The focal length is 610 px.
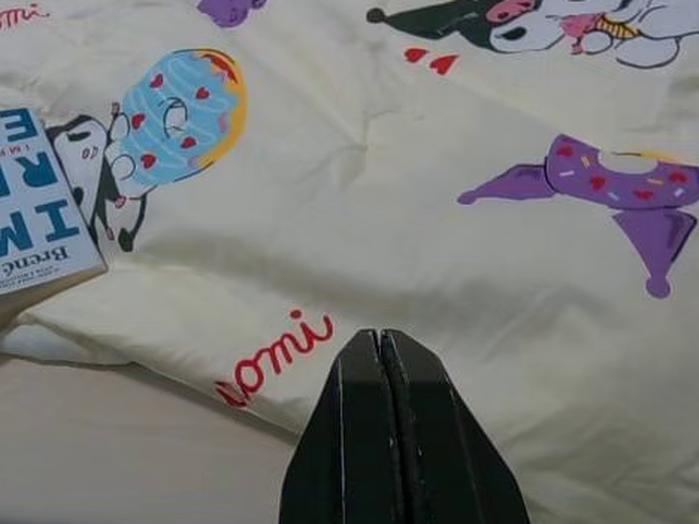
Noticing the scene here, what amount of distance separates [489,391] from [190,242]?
21.5cm

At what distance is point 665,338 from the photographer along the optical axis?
11.38 inches

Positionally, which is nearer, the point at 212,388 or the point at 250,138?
the point at 212,388

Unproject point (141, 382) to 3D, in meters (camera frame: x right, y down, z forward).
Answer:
(-0.142, 0.083, 0.406)

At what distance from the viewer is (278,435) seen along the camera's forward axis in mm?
373

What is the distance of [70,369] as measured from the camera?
42.0 centimetres

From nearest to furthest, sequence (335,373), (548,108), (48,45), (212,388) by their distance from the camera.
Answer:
(335,373), (212,388), (548,108), (48,45)

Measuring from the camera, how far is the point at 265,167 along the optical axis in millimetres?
417

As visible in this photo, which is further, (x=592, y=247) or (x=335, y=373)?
(x=592, y=247)

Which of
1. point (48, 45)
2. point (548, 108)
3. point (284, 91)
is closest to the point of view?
point (548, 108)

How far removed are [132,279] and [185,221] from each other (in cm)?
5.7

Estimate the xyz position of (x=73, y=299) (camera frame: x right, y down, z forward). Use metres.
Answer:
(-0.191, 0.026, 0.414)

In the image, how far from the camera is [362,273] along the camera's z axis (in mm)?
346

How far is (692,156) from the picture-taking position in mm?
357

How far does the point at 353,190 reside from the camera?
390 millimetres

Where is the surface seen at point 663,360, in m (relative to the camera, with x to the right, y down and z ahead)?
(0.146, 0.046, 0.287)

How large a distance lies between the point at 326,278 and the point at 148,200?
157 millimetres

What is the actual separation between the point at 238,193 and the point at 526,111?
198 millimetres

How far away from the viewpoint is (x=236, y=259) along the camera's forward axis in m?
0.386

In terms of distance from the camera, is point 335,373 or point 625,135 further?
point 625,135

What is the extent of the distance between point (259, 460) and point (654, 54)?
0.368m

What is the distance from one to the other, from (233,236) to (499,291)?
0.560ft

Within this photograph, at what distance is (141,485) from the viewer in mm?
370
